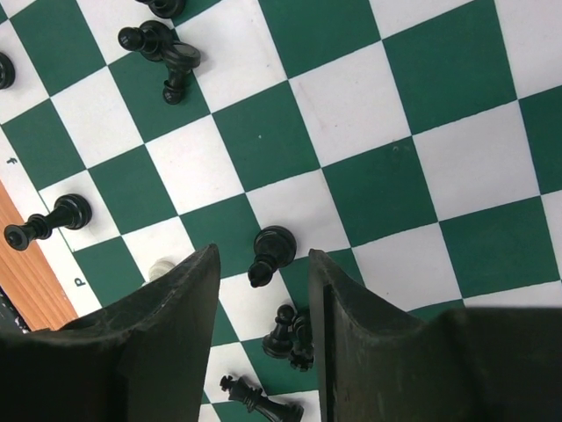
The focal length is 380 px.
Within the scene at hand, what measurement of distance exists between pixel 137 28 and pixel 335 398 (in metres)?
0.142

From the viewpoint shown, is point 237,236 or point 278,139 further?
point 237,236

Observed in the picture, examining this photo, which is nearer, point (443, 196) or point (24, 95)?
point (443, 196)

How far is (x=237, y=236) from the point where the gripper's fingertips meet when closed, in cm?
3.2

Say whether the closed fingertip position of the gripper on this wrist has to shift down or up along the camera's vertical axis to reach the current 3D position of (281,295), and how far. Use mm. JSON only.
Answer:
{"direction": "down", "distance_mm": 24}

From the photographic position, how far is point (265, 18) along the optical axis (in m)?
0.143

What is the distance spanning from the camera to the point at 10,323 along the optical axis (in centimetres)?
24.2

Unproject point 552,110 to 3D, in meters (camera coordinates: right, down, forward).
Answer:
(0.095, -0.035, 0.131)

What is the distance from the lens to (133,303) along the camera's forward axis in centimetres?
8.9

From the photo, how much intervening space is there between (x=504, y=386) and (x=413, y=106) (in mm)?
127

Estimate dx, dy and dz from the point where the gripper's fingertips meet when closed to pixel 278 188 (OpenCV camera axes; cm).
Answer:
(0.6, -2.7, 1.5)

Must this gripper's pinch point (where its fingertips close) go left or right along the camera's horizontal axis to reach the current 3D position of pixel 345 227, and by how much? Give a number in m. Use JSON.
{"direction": "right", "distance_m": 0.035}

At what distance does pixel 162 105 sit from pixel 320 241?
92 millimetres

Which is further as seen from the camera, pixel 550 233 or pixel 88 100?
pixel 88 100

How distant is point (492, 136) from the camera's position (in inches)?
5.44

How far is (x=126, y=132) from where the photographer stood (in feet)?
0.568

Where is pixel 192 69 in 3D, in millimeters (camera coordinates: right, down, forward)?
(-35, -56, 148)

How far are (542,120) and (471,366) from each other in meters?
0.135

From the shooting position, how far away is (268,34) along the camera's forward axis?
0.473 ft

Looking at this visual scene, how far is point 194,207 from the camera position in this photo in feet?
0.584

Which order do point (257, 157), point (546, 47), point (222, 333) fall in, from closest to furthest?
point (546, 47) < point (257, 157) < point (222, 333)

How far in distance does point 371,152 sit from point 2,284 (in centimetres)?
23.5

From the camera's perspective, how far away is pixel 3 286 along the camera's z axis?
9.09 inches

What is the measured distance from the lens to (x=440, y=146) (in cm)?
14.3

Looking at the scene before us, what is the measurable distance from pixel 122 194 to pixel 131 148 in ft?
0.082

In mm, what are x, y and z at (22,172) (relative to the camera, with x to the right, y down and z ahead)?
(-137, -20, 196)

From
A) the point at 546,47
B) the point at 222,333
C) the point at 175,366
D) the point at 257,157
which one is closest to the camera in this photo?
the point at 175,366
